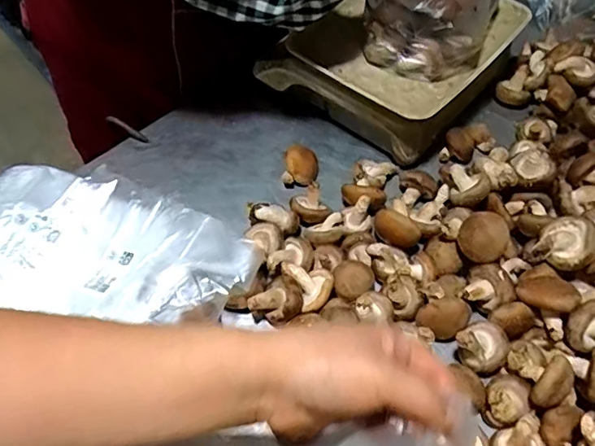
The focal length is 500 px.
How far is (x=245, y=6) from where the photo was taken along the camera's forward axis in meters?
0.518

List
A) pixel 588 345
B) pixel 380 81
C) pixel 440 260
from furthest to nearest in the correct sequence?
pixel 380 81
pixel 440 260
pixel 588 345

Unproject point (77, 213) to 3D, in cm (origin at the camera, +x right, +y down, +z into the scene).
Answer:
(-23.9, -1.0, 54.0)

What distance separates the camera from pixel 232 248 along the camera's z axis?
0.491m

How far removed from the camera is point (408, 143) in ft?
1.960

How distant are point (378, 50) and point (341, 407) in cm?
46.5

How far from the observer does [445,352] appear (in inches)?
19.81

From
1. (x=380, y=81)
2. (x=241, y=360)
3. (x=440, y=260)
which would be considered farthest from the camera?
(x=380, y=81)

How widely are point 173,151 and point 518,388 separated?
474 mm

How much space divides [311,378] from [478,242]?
11.59 inches

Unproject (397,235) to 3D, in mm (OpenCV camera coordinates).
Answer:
(108, 14, 534)

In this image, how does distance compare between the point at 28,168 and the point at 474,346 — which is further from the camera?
the point at 28,168

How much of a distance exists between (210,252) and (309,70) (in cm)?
28.5

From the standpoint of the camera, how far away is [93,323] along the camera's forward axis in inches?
10.62

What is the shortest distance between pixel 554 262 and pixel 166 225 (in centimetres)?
39.8

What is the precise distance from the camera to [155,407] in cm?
24.8

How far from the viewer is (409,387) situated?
0.821 feet

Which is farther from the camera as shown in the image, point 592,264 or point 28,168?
point 28,168

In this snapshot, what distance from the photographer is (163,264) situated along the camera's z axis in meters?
0.496

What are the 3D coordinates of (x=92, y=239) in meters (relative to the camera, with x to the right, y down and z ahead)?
(-0.218, 0.018, 0.528)

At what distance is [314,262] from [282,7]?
10.37 inches

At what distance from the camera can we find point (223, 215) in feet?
1.903

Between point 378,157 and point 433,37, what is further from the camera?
point 378,157
